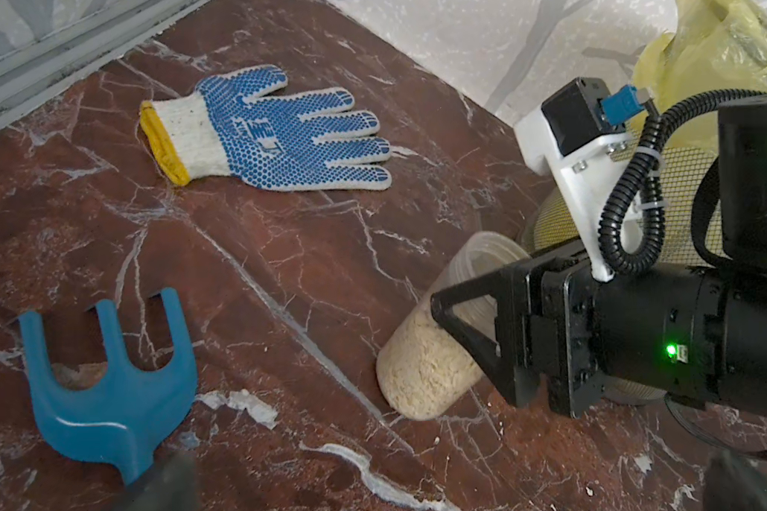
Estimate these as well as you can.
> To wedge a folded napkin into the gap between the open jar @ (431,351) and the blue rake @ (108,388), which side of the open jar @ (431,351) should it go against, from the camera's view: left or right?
Left.
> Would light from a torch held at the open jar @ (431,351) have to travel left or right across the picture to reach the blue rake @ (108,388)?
Left.
